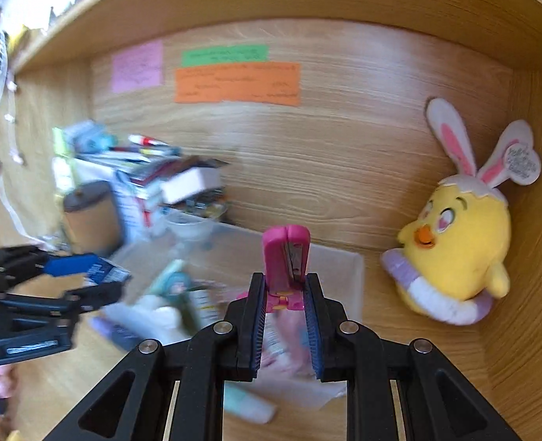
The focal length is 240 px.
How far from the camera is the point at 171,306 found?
0.217m

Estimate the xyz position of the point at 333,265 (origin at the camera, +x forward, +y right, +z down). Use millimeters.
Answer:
(269, 71, 52)

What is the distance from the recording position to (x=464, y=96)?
21.9 centimetres

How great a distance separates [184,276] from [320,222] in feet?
0.733

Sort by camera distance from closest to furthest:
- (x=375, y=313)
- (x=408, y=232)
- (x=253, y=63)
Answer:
(x=375, y=313)
(x=253, y=63)
(x=408, y=232)

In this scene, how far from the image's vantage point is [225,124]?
0.353 meters

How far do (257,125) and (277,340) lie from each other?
0.286 m

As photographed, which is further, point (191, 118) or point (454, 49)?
point (191, 118)

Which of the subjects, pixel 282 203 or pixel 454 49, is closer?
pixel 454 49

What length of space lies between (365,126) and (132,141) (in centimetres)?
41.0

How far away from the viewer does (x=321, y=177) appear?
0.351 meters

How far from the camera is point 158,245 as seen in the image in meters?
0.311

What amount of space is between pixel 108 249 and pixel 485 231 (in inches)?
18.98

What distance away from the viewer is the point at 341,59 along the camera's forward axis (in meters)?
0.258

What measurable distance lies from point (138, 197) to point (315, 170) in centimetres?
27.0

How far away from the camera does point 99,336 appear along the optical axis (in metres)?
0.213

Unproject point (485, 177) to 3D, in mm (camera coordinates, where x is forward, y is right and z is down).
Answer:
(198, 250, -51)

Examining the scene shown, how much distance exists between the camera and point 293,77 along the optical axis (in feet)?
0.952

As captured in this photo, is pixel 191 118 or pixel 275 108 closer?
pixel 275 108

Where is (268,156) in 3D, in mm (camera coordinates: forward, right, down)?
(359, -5, -97)

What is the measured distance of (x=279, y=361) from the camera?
0.173 metres

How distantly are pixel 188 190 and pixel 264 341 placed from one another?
0.239 metres

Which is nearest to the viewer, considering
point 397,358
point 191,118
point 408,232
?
point 397,358
